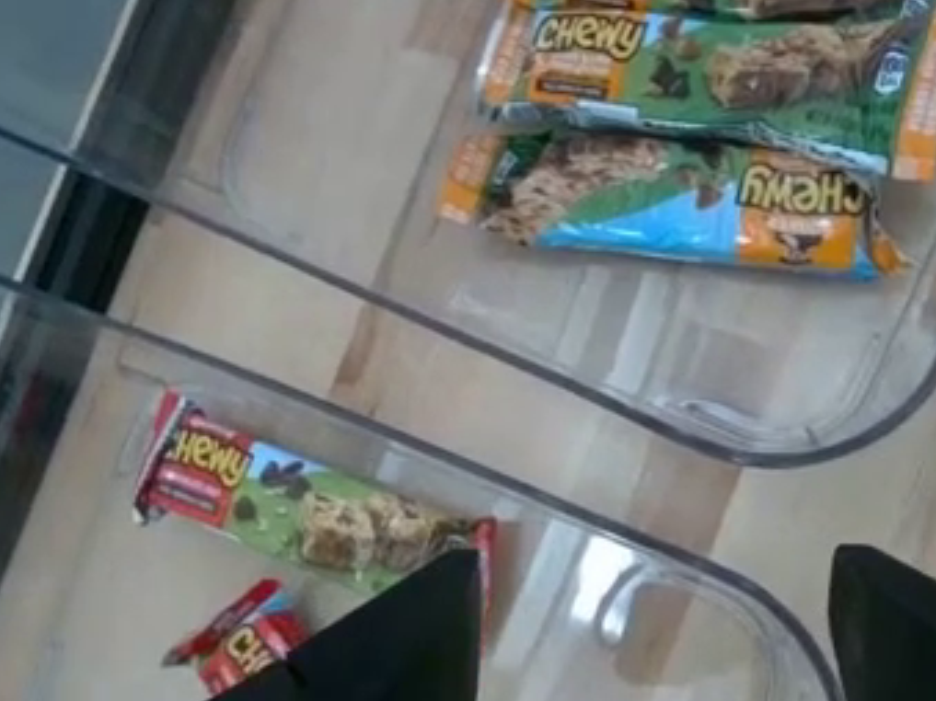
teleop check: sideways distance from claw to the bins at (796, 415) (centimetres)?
Right by 5.0cm.
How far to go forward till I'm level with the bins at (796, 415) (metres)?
About 0.142m.
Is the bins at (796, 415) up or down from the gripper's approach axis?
Down.
